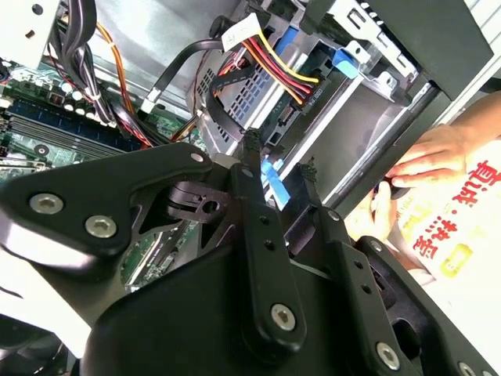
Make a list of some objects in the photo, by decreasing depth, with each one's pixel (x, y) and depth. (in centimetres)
- green circuit board: [135, 257], 33.5 cm
- green circuit board: [21, 157], 28.7 cm
- black cable bundle: [147, 130], 25.2 cm
- open metal computer case: [392, 71], 19.1 cm
- black cable bundle: [69, 42], 17.2 cm
- black ribbon cable: [214, 108], 16.5 cm

